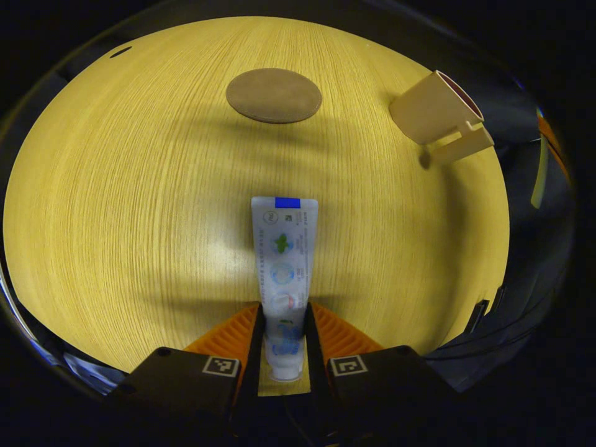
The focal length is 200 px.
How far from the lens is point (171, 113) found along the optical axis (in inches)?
5.42

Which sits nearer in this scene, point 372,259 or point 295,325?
point 295,325

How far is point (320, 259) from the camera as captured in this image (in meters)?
0.160

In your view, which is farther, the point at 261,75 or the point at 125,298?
the point at 261,75

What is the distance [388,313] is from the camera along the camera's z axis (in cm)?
17.5

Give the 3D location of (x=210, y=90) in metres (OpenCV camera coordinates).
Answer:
(-0.090, -0.160, 0.149)

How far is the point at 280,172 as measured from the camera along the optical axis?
0.524 ft

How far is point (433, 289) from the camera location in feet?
0.647

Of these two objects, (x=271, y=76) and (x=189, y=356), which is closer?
(x=189, y=356)

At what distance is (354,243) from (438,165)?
19.2 cm

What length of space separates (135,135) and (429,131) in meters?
0.319

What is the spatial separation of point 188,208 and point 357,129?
0.187 meters

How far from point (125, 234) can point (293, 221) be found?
0.142 metres

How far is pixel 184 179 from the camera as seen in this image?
139mm

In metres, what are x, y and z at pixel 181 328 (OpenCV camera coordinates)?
(-0.097, 0.101, 0.124)

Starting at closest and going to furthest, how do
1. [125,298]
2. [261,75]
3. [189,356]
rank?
[189,356] → [125,298] → [261,75]

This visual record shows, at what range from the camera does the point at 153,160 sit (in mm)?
133

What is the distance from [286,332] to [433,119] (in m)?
0.266

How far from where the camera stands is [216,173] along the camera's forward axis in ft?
0.480

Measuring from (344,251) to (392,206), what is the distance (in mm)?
75

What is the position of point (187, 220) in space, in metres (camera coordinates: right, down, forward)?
(-0.085, -0.003, 0.137)

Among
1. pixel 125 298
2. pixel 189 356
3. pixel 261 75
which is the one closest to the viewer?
pixel 189 356

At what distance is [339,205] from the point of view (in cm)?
17.1
